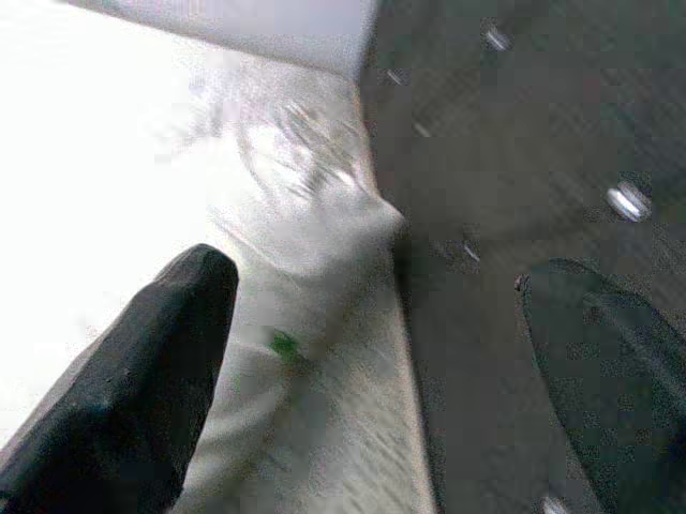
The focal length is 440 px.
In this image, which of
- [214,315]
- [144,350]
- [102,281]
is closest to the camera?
[144,350]

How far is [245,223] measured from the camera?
1.479 ft

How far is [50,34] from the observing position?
999 mm

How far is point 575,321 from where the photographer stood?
0.080m

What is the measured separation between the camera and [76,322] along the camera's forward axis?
1.067 ft

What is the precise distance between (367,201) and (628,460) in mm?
522

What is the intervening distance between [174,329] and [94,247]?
14.39 inches

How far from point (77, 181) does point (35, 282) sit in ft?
1.258

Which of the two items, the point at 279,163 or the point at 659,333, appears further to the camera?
the point at 279,163

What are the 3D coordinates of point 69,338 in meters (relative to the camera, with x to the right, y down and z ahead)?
(-0.201, 0.061, 0.317)

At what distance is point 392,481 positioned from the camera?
1.478 feet

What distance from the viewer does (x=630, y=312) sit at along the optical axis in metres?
0.071

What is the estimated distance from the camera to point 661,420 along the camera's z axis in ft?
0.199

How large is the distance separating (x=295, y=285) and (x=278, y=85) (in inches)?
32.52

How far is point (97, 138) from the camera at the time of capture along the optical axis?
2.481 ft

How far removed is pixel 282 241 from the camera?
0.453 meters

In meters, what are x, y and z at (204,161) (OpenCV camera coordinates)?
(-0.172, -0.114, 0.530)

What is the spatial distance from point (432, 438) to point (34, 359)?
0.390 metres

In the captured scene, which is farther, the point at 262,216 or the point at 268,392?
the point at 262,216

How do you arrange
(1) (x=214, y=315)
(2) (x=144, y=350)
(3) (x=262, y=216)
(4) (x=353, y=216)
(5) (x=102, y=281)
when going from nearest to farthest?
1. (2) (x=144, y=350)
2. (1) (x=214, y=315)
3. (5) (x=102, y=281)
4. (3) (x=262, y=216)
5. (4) (x=353, y=216)

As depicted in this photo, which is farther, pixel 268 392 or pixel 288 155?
pixel 288 155

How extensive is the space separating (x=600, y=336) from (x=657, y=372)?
0.040 feet

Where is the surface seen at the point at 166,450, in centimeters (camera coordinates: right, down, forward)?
(-2.8, 3.0, 6.8)
